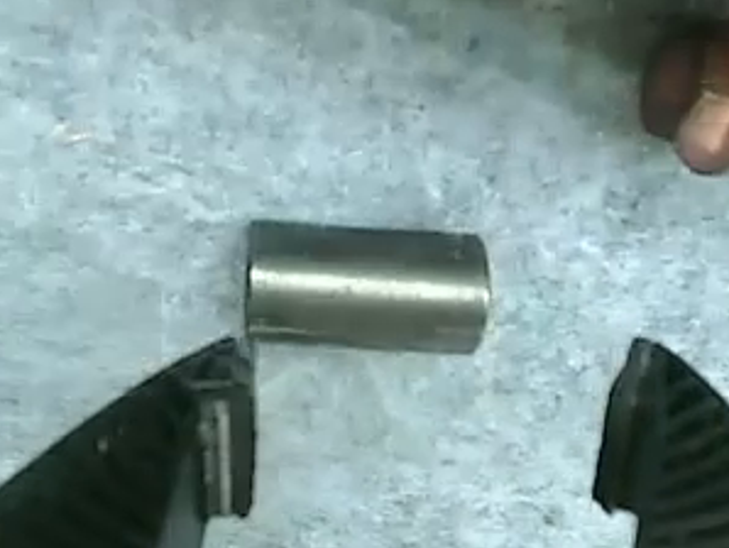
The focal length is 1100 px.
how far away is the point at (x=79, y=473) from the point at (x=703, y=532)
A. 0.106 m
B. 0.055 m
B
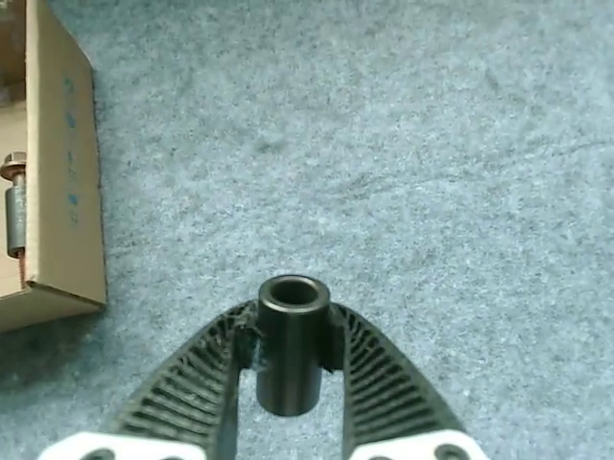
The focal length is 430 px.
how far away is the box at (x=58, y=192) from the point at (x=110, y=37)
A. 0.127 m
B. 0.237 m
A
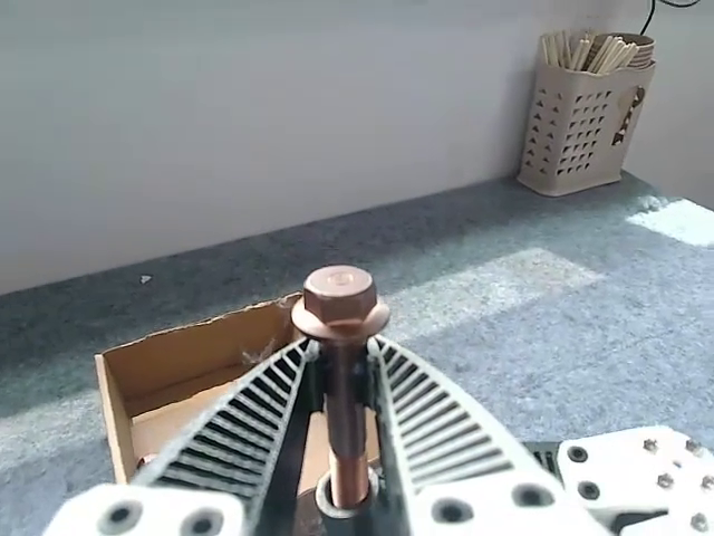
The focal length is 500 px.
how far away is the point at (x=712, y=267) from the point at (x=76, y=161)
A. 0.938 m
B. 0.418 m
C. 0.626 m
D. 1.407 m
C
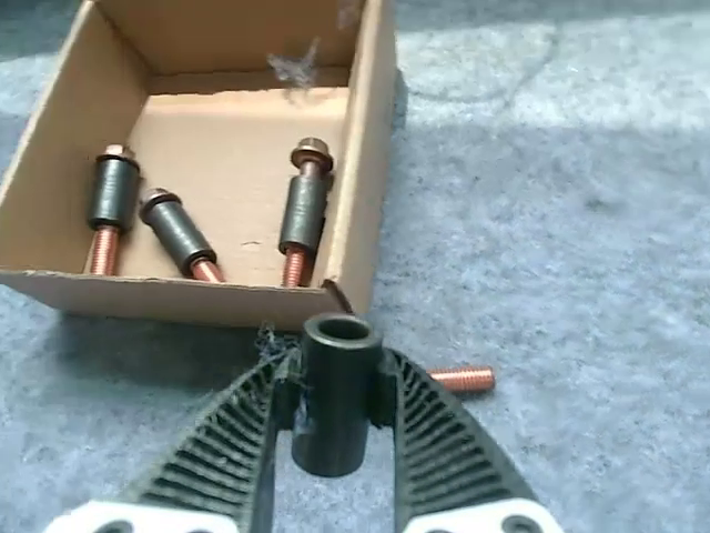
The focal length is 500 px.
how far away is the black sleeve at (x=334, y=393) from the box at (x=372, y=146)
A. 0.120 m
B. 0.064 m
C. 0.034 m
A
